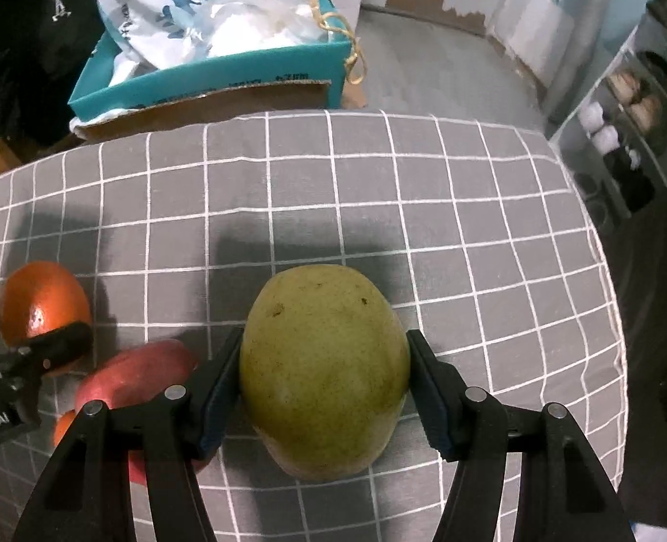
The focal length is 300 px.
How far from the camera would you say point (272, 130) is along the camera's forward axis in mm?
174

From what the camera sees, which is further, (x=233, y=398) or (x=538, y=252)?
(x=538, y=252)

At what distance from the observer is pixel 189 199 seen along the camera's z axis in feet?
0.54

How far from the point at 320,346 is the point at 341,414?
0.02 meters

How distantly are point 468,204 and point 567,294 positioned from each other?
102 millimetres

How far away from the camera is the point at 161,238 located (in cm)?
16.2

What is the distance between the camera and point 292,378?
78mm

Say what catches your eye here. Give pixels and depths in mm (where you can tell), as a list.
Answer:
- apple (140,368): 88 mm
- cloth (434,218): 187 mm
- orange (41,300)
- teal cardboard box (212,78): 258 mm

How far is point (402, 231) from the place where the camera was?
183 mm

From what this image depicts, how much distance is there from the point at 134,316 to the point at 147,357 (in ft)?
0.25

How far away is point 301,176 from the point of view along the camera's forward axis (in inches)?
6.98

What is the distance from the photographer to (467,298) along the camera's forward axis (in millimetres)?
175

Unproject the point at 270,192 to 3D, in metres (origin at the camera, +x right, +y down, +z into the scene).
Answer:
(-0.038, -0.047, 0.174)

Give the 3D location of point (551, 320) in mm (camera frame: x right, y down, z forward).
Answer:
(150, 36, 163)

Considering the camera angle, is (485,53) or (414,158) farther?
(485,53)

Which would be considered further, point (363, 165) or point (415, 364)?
point (363, 165)

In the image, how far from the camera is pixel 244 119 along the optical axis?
0.559 feet

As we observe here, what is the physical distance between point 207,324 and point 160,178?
97 mm
